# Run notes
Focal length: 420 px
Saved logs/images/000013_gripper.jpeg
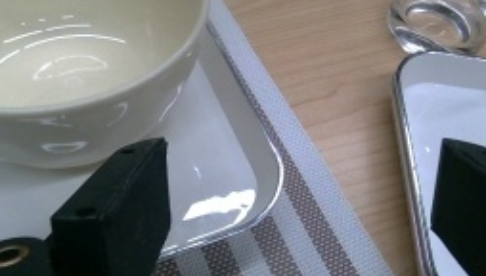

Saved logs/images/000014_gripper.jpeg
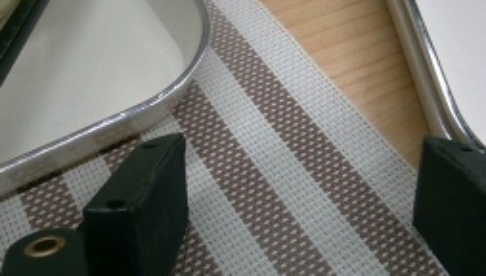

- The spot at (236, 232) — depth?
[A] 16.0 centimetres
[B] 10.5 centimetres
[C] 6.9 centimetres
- B
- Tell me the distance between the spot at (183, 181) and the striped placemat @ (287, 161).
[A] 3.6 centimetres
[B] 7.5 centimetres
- A
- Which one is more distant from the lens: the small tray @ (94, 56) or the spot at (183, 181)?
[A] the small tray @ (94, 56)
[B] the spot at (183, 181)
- A
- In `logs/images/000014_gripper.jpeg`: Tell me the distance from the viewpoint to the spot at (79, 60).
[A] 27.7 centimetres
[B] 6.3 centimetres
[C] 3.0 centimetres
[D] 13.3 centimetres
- D
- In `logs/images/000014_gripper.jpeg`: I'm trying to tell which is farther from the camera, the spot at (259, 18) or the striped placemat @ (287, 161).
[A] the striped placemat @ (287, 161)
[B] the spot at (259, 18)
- B
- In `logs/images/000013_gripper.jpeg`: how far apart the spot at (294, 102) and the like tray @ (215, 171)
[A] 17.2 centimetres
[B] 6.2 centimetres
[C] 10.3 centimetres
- B
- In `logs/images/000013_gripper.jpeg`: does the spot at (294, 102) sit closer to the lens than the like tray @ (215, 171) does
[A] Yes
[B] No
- B
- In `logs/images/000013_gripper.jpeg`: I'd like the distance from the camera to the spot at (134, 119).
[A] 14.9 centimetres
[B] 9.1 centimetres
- A
